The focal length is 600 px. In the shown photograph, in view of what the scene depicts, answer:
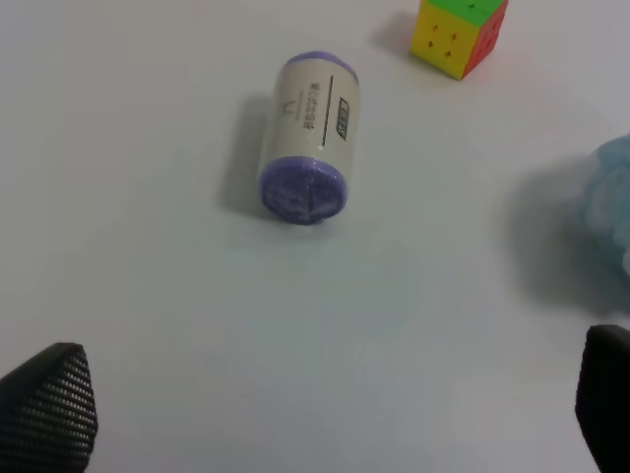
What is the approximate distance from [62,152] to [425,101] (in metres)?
0.292

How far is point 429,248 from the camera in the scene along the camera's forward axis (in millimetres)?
427

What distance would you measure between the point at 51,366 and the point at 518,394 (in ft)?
1.072

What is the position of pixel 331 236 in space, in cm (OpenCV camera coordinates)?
(1.0, -0.1, 42.9)

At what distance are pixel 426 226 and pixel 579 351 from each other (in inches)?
5.11

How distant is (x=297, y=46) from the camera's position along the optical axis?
536mm

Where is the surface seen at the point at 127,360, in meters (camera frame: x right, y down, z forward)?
(-0.117, 0.075, 0.373)

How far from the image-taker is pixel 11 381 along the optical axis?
0.099m

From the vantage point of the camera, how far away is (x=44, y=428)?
3.95 inches

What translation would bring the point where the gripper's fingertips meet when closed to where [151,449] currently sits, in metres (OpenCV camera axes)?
(-0.099, 0.093, 0.225)

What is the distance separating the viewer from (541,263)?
425 mm

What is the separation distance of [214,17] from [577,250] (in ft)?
1.214

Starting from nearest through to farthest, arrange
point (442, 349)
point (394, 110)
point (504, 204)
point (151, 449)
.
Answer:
point (151, 449), point (442, 349), point (504, 204), point (394, 110)

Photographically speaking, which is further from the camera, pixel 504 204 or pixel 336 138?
pixel 504 204

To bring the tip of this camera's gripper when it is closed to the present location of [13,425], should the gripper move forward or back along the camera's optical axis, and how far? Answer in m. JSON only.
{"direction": "back", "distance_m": 0.029}

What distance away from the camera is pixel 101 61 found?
1.684 feet

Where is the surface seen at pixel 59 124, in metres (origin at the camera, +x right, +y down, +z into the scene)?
(-0.202, -0.088, 0.473)

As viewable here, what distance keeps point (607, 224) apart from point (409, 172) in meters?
0.145

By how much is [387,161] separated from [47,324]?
26.7 cm

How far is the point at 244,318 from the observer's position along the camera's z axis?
0.391 metres

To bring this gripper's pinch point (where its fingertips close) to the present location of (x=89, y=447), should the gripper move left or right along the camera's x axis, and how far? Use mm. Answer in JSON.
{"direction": "left", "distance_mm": 48}

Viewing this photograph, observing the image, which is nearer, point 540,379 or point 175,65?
point 540,379

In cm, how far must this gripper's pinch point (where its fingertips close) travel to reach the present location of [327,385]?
25.8

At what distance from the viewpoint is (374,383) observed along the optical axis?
372 mm

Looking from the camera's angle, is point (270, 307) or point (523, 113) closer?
point (270, 307)

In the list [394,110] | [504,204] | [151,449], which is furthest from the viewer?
[394,110]

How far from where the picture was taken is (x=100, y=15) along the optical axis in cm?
54.5
